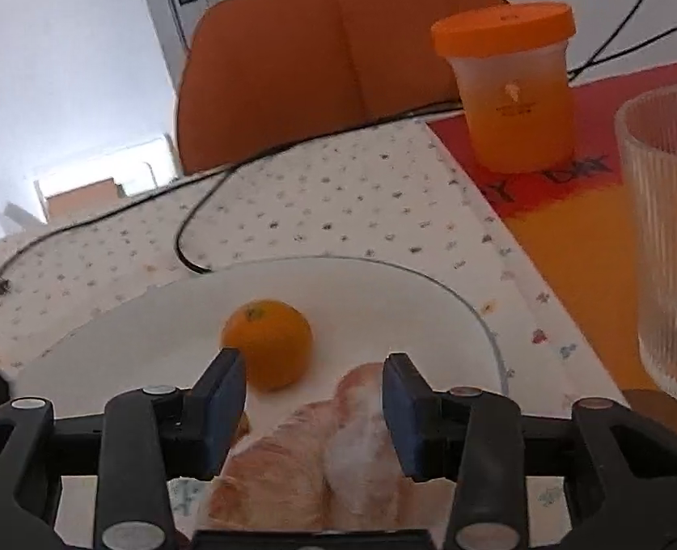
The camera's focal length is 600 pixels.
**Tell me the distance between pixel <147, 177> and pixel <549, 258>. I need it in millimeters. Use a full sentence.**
Measured point to point, pixel <147, 177> and pixel <549, 258> are 1639 mm apart.

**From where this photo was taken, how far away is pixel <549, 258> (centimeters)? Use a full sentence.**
Seen from the camera, pixel <549, 258> lies at a depth of 30.5 cm.

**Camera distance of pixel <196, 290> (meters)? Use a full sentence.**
Pixel <196, 290> has a depth from the camera of 0.284 m.

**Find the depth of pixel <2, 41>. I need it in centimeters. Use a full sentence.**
Pixel <2, 41> sits 151.5 cm from the camera.

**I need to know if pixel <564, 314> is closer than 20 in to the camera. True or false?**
True

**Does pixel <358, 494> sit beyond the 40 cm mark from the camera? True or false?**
False

